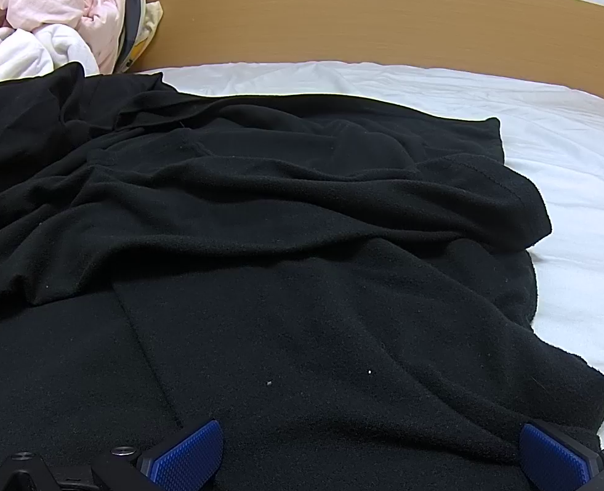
The wooden headboard @ <438, 16> is how far from the camera in centimetres? Return JSON.
Answer: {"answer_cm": 67.3}
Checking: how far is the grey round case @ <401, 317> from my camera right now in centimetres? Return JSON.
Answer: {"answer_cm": null}
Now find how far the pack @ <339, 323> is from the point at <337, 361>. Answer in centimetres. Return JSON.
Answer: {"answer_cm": null}
